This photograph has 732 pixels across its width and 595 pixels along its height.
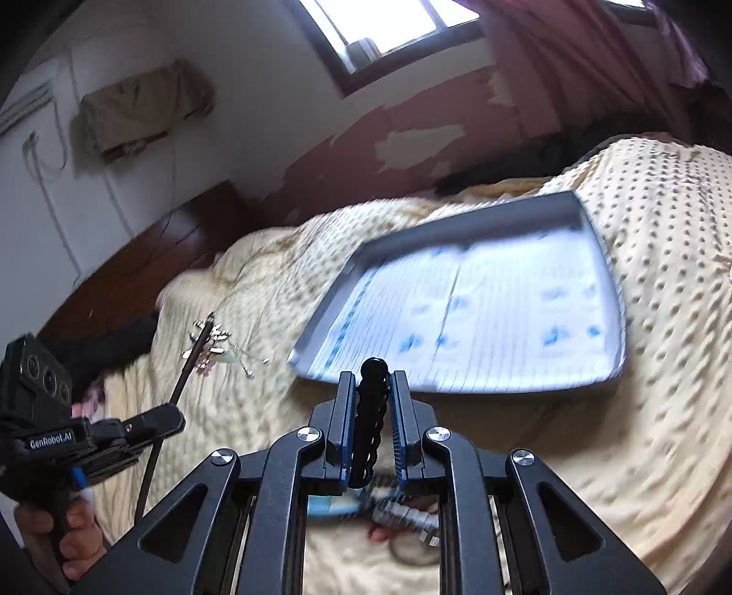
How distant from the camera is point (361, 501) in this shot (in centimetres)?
17.0

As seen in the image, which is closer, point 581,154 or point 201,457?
point 201,457

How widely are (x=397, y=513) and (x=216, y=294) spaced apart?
0.813 meters

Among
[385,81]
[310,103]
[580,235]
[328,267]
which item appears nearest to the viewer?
[580,235]

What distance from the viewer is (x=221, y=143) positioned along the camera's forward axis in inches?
51.01

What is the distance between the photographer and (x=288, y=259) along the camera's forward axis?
68.1cm

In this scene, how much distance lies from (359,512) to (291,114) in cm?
143.9

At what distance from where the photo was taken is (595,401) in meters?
0.140

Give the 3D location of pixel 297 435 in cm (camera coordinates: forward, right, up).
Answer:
(7.5, -2.1, -3.7)

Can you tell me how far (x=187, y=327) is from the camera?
2.155ft

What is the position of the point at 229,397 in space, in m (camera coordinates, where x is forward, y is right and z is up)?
(0.338, -0.188, -0.120)

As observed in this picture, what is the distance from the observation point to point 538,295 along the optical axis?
0.234 m

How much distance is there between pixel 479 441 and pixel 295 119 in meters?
1.402

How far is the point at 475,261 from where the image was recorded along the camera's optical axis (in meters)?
0.320

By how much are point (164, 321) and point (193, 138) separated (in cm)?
121.7

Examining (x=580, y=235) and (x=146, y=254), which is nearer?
(x=580, y=235)

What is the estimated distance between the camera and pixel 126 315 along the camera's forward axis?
89.8 cm

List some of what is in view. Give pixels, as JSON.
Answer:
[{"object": "hair stick", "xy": [192, 362]}]
